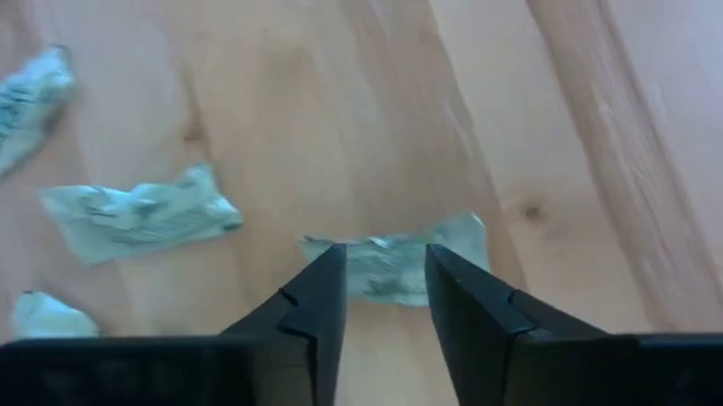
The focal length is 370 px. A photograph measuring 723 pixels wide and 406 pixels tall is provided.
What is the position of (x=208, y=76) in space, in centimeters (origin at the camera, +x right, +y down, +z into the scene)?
(-5.3, -4.4, 12.8)

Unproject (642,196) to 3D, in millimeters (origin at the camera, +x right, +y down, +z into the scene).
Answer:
(92, -1, 119)

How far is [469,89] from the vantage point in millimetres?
123

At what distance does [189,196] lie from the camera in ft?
0.40

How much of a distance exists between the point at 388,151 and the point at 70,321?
12.6 cm

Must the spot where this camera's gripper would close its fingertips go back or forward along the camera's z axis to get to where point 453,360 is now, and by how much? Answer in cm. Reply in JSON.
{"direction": "back", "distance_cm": 2.1}

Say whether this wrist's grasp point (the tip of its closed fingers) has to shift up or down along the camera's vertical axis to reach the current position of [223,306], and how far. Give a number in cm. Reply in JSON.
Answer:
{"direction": "down", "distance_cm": 1.8}

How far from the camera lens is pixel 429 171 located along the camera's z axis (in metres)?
0.12

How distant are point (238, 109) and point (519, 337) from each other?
0.362ft

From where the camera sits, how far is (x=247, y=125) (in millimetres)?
128

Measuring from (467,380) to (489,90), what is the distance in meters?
0.09

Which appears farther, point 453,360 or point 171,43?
point 171,43

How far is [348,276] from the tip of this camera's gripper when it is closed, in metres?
0.02

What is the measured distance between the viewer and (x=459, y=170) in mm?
123

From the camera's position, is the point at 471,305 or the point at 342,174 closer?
the point at 471,305

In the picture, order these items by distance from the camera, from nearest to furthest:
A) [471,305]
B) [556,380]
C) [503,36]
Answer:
[556,380], [471,305], [503,36]

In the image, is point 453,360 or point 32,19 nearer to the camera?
point 453,360

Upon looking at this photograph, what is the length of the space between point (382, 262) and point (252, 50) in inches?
3.37

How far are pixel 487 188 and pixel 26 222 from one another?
0.16 m

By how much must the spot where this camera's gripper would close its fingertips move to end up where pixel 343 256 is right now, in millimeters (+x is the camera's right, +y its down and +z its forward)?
(-15, -4, -11)

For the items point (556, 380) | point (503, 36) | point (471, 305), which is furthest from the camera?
point (503, 36)

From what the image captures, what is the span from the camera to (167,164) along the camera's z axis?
12.9 centimetres

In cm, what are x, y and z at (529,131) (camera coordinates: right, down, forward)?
(5.6, -2.3, 12.1)

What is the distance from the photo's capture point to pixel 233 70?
128mm

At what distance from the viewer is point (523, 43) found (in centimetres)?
12.1

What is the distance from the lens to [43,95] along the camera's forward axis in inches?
4.95

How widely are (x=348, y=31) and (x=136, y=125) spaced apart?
0.08 m
